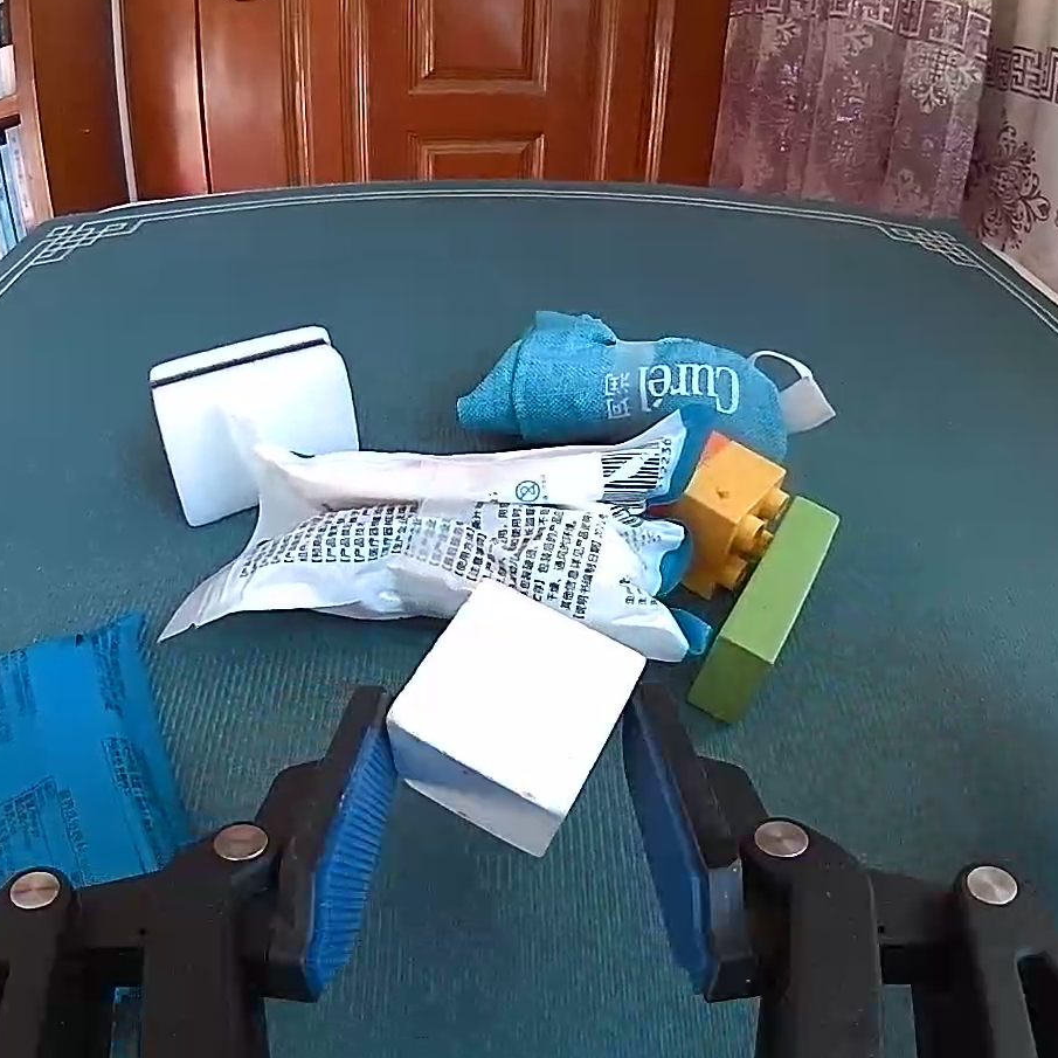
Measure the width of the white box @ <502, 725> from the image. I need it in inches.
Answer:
1.2 in
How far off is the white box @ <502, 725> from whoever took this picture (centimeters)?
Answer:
10.1 cm
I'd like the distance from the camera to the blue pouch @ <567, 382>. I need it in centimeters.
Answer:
22.1 cm
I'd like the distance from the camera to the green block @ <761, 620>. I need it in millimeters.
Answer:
158 mm
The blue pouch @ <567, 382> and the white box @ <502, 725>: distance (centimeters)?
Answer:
14.1 cm
